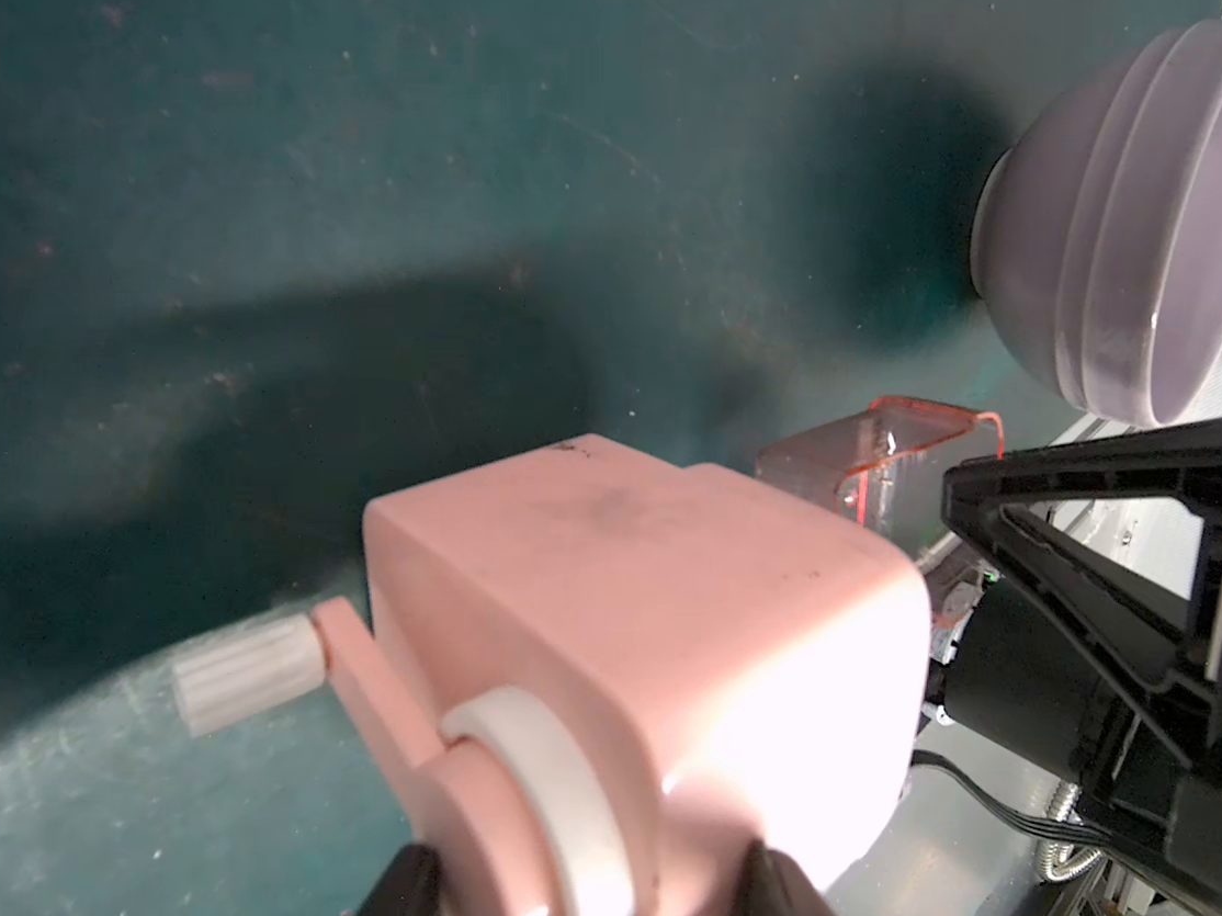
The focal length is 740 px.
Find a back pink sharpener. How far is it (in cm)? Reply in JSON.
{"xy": [630, 689], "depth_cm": 8.2}
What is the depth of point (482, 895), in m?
0.081
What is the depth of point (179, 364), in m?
0.105
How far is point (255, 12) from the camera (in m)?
0.099
